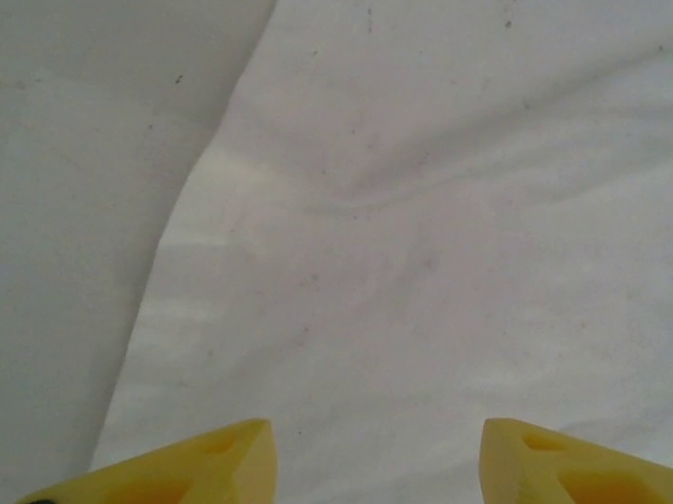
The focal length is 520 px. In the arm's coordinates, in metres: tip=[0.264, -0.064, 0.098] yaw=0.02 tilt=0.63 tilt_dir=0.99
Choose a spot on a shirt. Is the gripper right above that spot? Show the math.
Shirt: pixel (474, 241)
Where the gripper would land: (284, 374)
Error right in the image ≈ 0.072 m
Error up in the image ≈ 0.045 m
Image right, in the arm's axes = (cos(yaw), sin(yaw)) = (cos(0.02), sin(0.02)) = (1.000, 0.020)
Image up, in the arm's axes = (-sin(yaw), cos(yaw)) = (-0.020, 1.000)
Move = error right · image right + error up · image up = 0.072 · (1.000, 0.020) + 0.045 · (-0.020, 1.000) = (0.071, 0.046) m
Goal = tip + move = (0.264, -0.064) + (0.071, 0.046) = (0.335, -0.018) m
Distance to move = √(0.071² + 0.046²) = 0.085 m
Lined up (within 0.02 m)? 0.085 ≥ 0.02, so no
